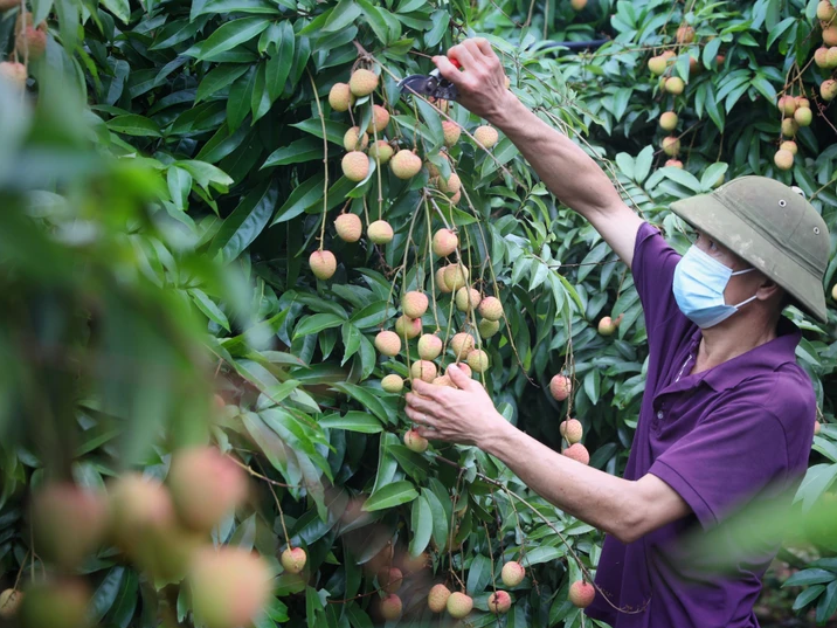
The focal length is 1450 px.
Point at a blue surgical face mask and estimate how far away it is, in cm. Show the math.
Pixel: (705, 288)
Opposite edges: (690, 248), (719, 322)
Size in the image = √((719 − 690)² + (322 − 248)²) = 79 px
Actual size ≈ 12.5 cm
Distance = focal length × actual size ÷ size in the image = 1450 × 12.5 ÷ 79 = 229.4 cm
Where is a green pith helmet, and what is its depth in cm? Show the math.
Pixel: (767, 234)
Opposite edges: (711, 192), (825, 295)
Size in the image = √((825 − 711)² + (295 − 192)²) = 154 px
Actual size ≈ 24.1 cm
Distance = focal length × actual size ÷ size in the image = 1450 × 24.1 ÷ 154 = 226.9 cm
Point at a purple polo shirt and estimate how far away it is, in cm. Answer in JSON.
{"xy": [716, 480], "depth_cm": 211.6}
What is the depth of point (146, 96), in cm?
237.6
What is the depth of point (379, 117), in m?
2.105
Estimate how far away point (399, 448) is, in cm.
215.8
